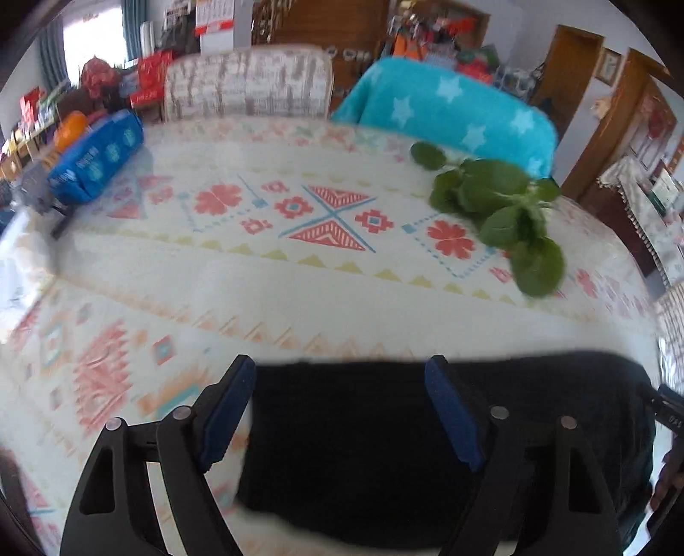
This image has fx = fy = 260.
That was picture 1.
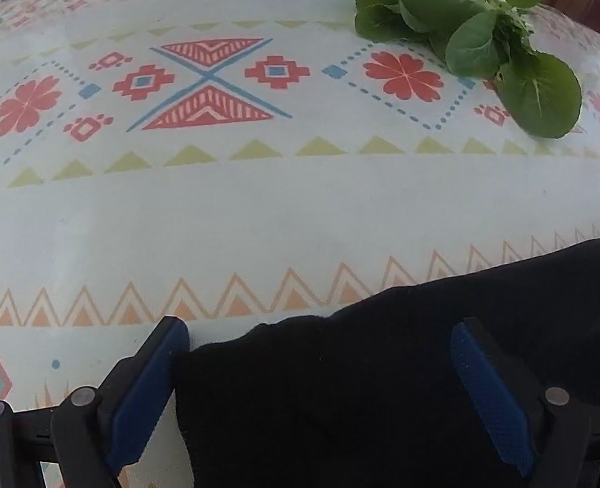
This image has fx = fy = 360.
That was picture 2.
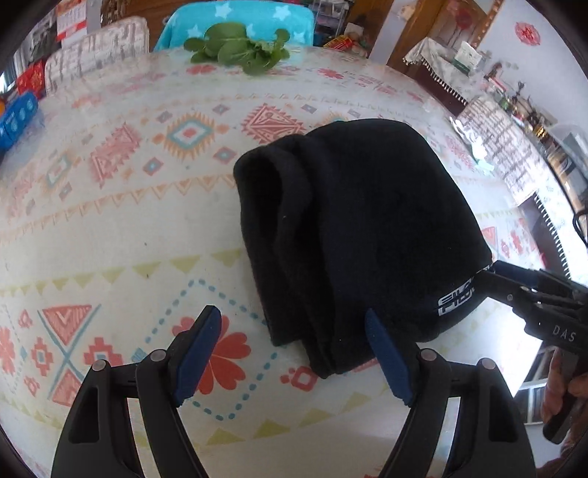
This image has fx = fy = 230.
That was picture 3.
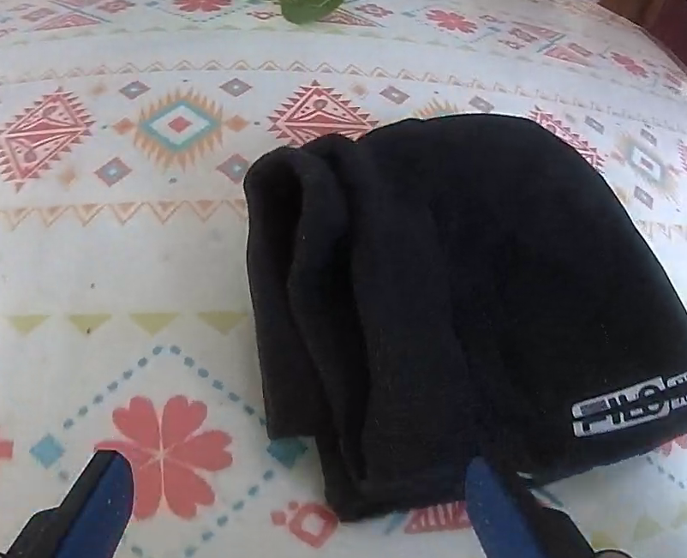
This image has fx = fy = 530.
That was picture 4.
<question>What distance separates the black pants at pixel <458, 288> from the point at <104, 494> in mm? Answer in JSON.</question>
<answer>{"result_mm": 143}</answer>
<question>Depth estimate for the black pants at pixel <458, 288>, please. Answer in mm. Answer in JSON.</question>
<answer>{"result_mm": 195}</answer>
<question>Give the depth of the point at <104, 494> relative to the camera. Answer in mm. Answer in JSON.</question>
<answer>{"result_mm": 91}</answer>
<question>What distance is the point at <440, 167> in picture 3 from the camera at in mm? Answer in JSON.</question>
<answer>{"result_mm": 155}</answer>
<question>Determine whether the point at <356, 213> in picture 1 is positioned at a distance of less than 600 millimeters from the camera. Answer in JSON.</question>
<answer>{"result": true}</answer>
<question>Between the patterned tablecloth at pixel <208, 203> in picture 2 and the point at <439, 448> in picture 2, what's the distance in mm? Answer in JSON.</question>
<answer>{"result_mm": 131}</answer>
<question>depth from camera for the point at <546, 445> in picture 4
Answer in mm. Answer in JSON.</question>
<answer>{"result_mm": 171}</answer>
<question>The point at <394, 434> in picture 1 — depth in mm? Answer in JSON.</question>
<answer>{"result_mm": 146}</answer>
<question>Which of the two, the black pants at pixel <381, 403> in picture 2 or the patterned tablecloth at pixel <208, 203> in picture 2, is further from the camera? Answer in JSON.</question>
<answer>{"result": "patterned tablecloth"}</answer>
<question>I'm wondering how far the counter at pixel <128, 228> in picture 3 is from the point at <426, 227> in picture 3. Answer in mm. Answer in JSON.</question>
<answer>{"result_mm": 223}</answer>
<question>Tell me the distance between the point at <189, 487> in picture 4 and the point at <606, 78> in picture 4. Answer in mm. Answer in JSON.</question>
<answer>{"result_mm": 554}</answer>
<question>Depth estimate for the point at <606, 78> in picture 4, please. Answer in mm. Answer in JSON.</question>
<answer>{"result_mm": 494}</answer>
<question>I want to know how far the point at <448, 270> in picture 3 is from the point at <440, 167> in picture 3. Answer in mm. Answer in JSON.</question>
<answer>{"result_mm": 86}</answer>
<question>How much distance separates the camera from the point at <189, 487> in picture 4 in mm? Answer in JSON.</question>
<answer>{"result_mm": 182}</answer>
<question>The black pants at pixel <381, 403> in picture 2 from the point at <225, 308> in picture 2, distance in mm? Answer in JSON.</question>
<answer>{"result_mm": 65}</answer>
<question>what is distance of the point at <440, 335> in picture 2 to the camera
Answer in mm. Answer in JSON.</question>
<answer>{"result_mm": 119}</answer>
